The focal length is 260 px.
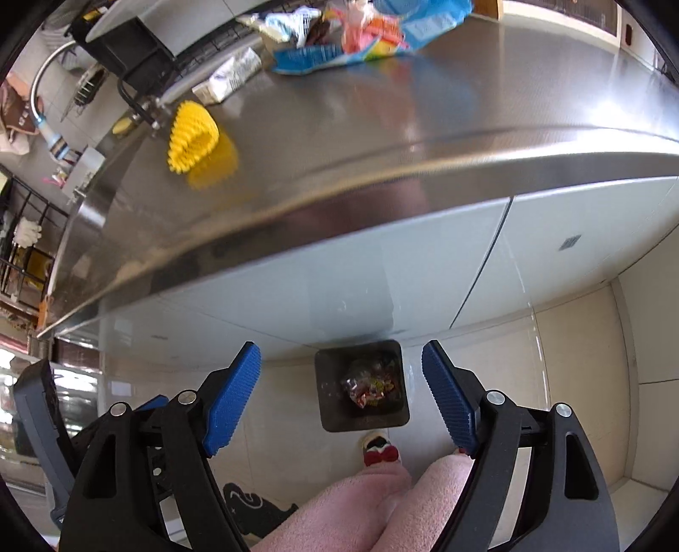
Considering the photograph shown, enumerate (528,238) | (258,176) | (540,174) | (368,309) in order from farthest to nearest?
1. (368,309)
2. (528,238)
3. (258,176)
4. (540,174)

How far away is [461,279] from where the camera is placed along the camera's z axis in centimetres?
32.3

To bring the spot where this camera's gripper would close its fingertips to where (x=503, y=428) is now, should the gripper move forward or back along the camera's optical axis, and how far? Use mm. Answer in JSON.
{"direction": "back", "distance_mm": 76}

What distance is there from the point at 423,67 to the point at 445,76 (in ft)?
0.079

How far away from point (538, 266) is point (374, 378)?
0.495 metres

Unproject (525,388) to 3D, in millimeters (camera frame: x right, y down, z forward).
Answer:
(625, 365, 655)

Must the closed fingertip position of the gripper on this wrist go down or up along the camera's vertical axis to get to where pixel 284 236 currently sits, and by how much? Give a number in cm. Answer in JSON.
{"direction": "up", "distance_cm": 6.1}

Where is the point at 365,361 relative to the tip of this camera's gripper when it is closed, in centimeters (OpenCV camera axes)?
(7.1, 18.8, 55.9)

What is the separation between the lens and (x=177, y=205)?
173mm

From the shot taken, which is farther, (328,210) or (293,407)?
(293,407)

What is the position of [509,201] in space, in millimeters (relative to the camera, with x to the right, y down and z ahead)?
(133, -61, 166)

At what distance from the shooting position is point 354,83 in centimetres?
15.9

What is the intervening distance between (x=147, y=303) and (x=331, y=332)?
0.363 metres

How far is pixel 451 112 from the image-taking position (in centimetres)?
12.0

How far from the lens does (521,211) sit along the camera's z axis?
0.179 metres

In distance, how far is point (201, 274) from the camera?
173mm

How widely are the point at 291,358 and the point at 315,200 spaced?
2.960 ft

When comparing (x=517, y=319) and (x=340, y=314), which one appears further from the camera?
(x=517, y=319)

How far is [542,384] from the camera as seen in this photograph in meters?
0.636

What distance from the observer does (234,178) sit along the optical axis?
157mm

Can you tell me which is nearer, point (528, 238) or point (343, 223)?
point (343, 223)

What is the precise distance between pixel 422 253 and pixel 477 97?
14.9 centimetres

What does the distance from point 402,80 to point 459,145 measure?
84 millimetres

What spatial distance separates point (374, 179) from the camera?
0.119m

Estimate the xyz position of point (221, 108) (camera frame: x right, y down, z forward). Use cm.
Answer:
(-13.0, -18.9, 22.2)

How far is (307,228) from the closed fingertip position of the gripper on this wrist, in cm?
6.8

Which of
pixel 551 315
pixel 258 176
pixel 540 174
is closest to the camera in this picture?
pixel 540 174
